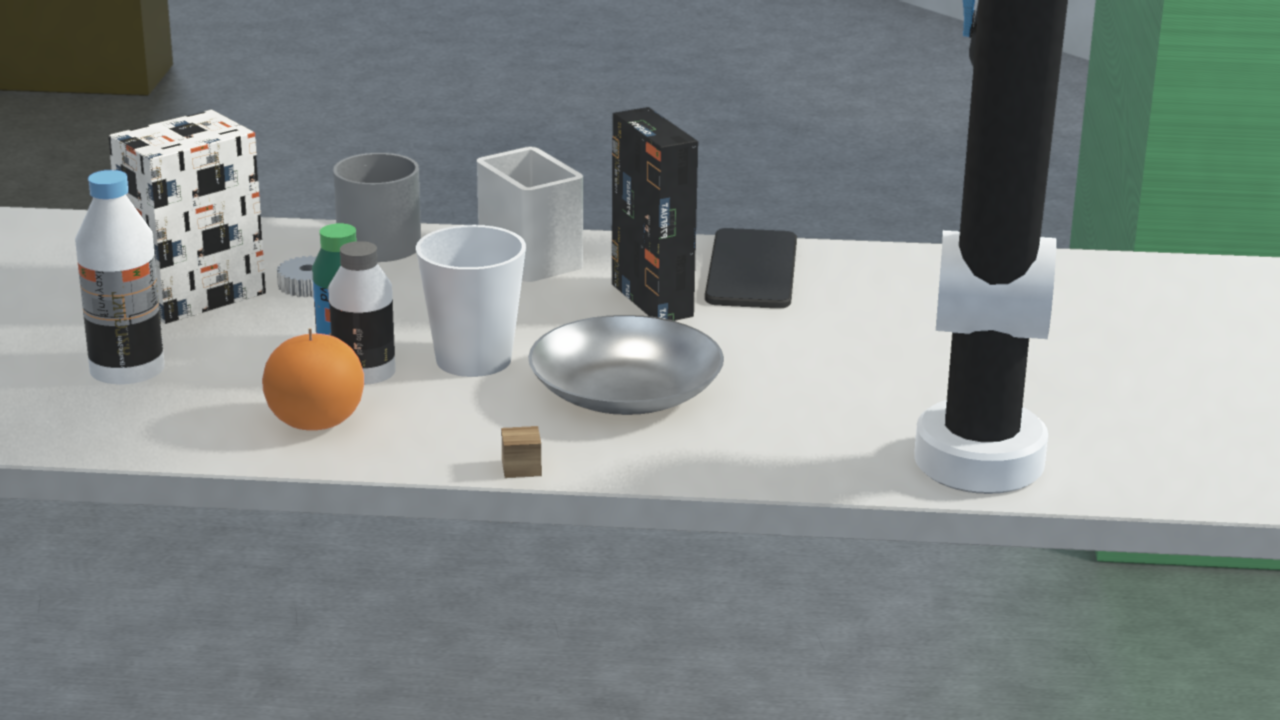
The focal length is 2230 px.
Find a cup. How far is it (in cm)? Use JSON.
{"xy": [472, 296], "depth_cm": 181.3}
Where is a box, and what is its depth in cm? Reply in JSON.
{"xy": [654, 213], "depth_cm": 191.3}
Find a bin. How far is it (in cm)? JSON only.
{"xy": [534, 208], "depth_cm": 199.8}
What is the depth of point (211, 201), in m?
1.926
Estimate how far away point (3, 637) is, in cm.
274.1
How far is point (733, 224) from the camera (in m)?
3.923
